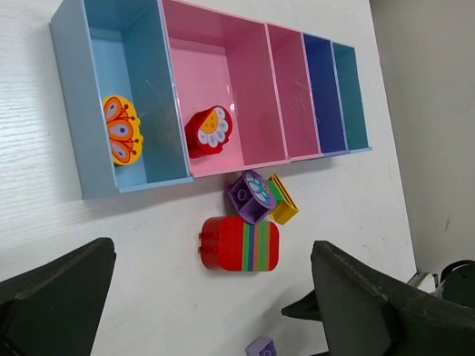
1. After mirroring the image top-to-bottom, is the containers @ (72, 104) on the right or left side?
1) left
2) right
1
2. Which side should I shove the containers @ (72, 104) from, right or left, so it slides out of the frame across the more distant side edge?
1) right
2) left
2
